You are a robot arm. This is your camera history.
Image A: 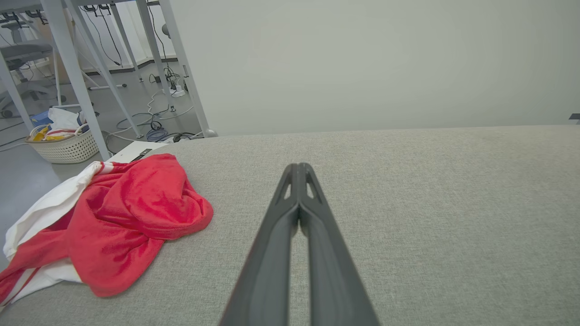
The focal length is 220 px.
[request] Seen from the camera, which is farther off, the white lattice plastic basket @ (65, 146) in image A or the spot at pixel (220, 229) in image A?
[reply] The white lattice plastic basket @ (65, 146) in image A
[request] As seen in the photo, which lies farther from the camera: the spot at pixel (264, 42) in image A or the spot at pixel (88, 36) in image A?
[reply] The spot at pixel (88, 36) in image A
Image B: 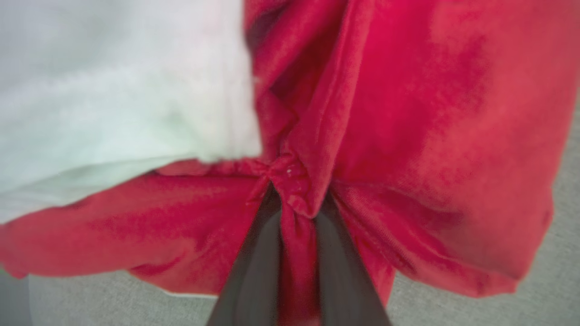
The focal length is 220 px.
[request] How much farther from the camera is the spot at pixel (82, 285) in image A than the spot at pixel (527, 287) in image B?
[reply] 13.5 cm
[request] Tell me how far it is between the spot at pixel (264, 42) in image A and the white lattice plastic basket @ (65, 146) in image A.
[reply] 111.6 cm
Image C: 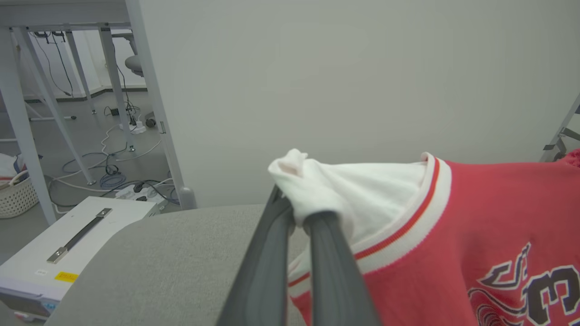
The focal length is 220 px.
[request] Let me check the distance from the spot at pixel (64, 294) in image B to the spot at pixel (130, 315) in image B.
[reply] 4.6 cm
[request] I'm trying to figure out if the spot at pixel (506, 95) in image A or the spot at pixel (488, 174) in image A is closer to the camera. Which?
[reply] The spot at pixel (488, 174) in image A
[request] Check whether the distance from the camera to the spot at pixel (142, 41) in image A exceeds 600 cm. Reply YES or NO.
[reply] NO
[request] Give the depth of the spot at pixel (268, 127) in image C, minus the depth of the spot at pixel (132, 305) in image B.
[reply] 47.2 cm
